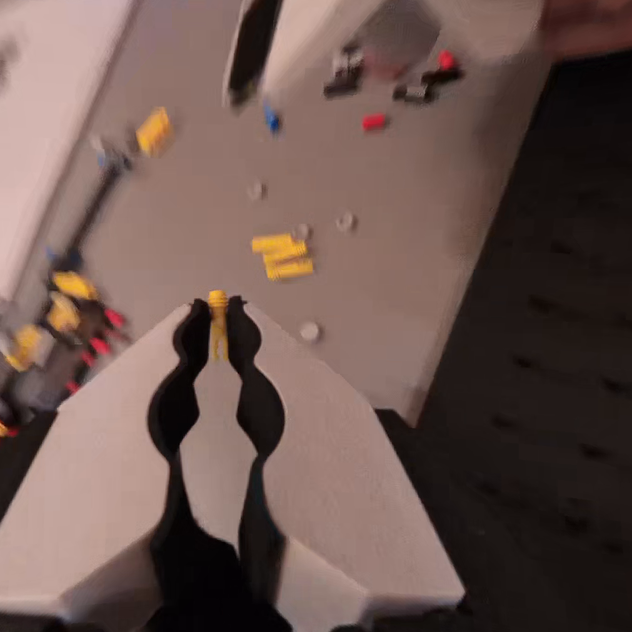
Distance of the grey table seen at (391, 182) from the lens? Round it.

24 cm.

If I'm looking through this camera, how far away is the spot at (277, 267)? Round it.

23 cm.

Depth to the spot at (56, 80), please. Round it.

34 cm.

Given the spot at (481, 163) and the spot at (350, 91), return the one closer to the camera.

The spot at (481, 163).

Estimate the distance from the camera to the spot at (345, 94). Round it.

27 cm.

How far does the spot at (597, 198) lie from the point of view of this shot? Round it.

20 cm.

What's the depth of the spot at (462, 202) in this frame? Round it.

23 cm.

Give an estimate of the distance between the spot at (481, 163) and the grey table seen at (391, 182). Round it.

4 cm.

